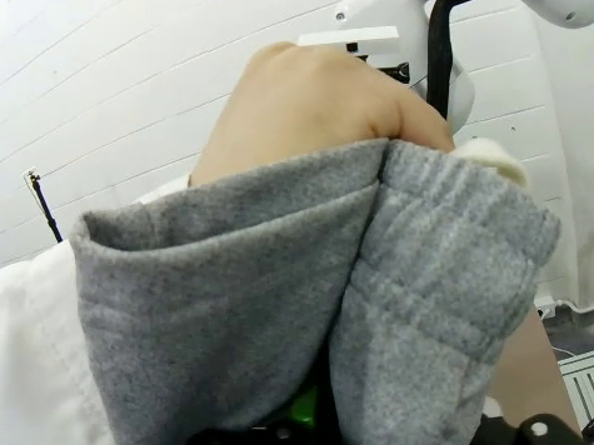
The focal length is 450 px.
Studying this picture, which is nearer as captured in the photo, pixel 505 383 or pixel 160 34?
pixel 505 383

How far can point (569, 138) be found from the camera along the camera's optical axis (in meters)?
1.501

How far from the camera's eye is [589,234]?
1.608 meters

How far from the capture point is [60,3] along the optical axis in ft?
5.600

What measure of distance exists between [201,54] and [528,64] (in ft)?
4.167

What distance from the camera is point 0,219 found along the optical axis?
2290mm

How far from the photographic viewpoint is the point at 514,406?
0.577 m

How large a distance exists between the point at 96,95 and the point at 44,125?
38.0cm

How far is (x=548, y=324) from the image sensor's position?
165.6 cm

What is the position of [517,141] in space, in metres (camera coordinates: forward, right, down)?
(1.591, 0.847, -0.317)

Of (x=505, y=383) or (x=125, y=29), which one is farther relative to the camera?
(x=125, y=29)

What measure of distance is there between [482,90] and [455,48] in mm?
189

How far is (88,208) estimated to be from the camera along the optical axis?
2.108 m

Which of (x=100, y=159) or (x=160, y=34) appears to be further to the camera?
(x=100, y=159)

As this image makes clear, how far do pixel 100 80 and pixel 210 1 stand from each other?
62.2cm

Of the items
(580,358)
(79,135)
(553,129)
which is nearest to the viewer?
(580,358)

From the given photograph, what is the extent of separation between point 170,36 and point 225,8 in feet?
0.858

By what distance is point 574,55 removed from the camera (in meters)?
1.380

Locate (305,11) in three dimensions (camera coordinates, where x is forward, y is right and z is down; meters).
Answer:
(1.577, 0.024, -0.791)

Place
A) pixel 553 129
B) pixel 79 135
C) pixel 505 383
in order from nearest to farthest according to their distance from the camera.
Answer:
1. pixel 505 383
2. pixel 553 129
3. pixel 79 135

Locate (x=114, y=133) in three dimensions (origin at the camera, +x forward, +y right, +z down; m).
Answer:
(1.920, -0.831, -0.405)

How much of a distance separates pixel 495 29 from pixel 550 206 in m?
0.745

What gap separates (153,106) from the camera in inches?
72.23
